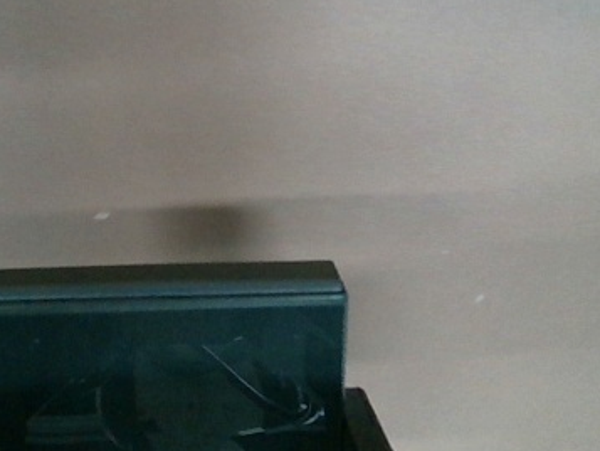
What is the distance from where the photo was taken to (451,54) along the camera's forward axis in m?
0.16

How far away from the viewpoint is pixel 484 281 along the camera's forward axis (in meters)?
0.19

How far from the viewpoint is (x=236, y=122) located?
6.39 inches

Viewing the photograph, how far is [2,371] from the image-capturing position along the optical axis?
12.6 cm

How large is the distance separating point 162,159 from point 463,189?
0.263 ft

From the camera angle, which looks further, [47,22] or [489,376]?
[489,376]

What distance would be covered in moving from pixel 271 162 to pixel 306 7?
4.0 centimetres

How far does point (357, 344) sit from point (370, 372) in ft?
0.04

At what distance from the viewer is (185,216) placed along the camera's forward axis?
0.565 feet

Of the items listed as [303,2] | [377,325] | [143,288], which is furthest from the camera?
[377,325]

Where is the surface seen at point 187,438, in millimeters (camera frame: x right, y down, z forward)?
(-23, 44, 136)

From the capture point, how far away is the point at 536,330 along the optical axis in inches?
8.02

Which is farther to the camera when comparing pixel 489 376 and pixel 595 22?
pixel 489 376

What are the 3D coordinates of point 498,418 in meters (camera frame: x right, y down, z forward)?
(0.061, 0.060, 0.217)

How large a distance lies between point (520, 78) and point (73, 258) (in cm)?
12.5

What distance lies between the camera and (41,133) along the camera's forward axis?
0.514ft

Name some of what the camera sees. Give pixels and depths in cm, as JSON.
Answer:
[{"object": "glossy black phone", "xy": [163, 392], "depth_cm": 13.2}]

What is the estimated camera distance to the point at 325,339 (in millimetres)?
132
